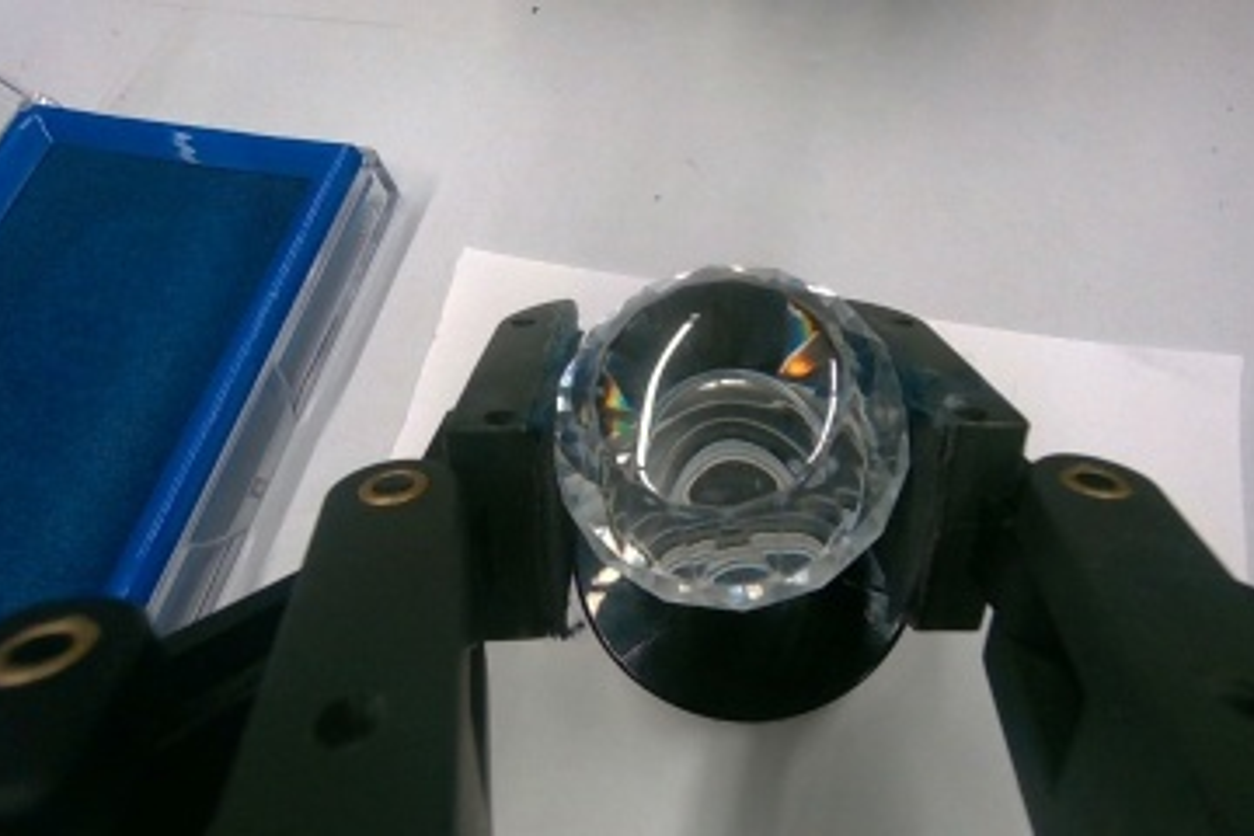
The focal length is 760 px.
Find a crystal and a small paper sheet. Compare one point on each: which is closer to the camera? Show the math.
Crystal: at (729, 433), depth ≈ 9.4 cm
Small paper sheet: at (1133, 402), depth ≈ 13.0 cm
Depths: 9.4 < 13.0
Closer to the camera: crystal
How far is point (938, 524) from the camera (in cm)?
8.5
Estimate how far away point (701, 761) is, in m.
0.116
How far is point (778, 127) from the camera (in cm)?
16.3
